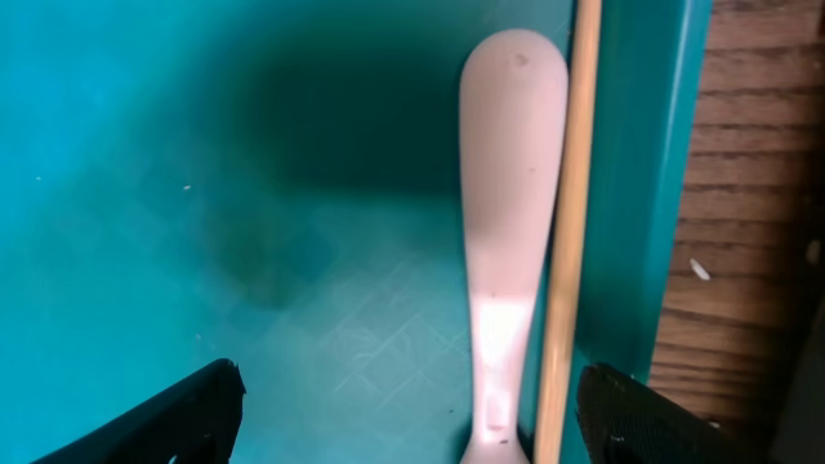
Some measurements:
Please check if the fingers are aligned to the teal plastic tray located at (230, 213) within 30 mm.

No.

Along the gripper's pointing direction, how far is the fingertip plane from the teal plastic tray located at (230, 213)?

Approximately 2.8 cm.

